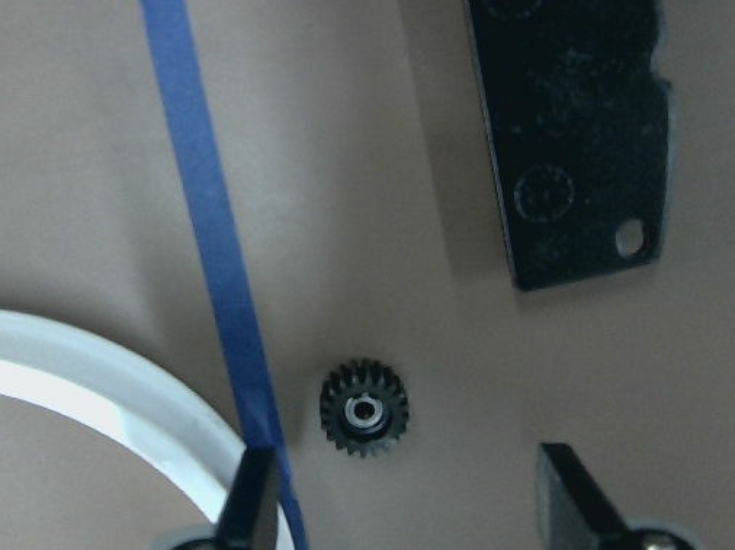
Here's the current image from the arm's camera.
Estimate the distance from the fingertips to the small black toothed bearing gear. 2.1 cm
